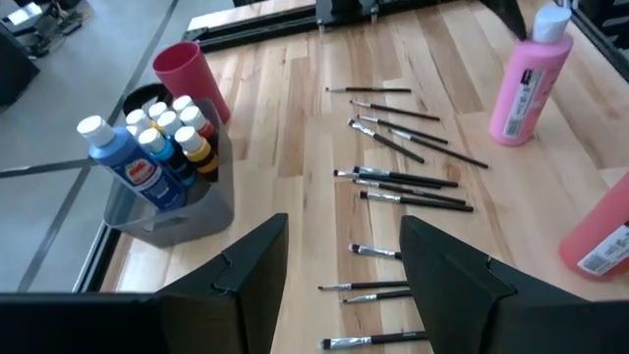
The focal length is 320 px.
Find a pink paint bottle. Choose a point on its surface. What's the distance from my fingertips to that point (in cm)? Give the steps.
Where the fingertips would meet: pixel (346, 235), depth ≈ 11.0 cm
Pink paint bottle: pixel (541, 53), depth ≈ 31.1 cm
Ahead = object depth − fingertip depth = 31.1 − 11.0 = 20.1 cm
Right of the fingertips ≈ 21.2 cm
Down from the fingertips ≈ -14.4 cm
Straight-line distance = √(ahead² + right² + down²) = √(20.1² + 21.2² + (-14.4)²) = 32.6 cm
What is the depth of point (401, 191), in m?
0.403
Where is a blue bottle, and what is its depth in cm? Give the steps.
Position in the image: (116, 151)
Edges: (118, 176), (145, 150)
Span in the image = √((145 − 118)² + (176 − 150)²) = 37 px
Real span ≈ 4.4 cm
Depth = focal length × real span / span in the image = 320 × 4.4 / 37 = 38.1 cm
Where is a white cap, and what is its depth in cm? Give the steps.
Position in the image: (94, 129)
Edges: (83, 119), (108, 142)
Span in the image = √((108 − 83)² + (142 − 119)²) = 34 px
Real span ≈ 3.5 cm
Depth = focal length × real span / span in the image = 320 × 3.5 / 34 = 32.9 cm
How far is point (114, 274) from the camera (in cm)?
42.8
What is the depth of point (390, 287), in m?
0.341
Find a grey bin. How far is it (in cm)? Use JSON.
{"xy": [164, 229], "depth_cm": 39.1}
